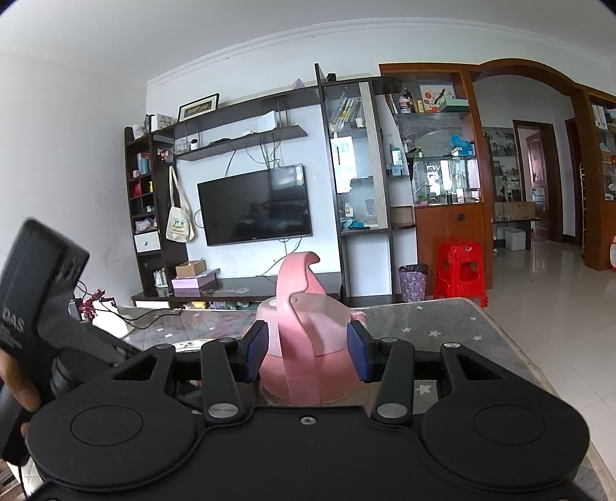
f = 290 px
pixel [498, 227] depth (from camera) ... 12.7 feet
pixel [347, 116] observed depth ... 7.0 feet
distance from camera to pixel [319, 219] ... 8.5 feet
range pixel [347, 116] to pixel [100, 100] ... 7.9 feet
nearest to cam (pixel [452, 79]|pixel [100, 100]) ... Pixel [100, 100]
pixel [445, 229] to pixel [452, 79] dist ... 5.2 feet
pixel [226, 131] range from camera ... 8.3 feet
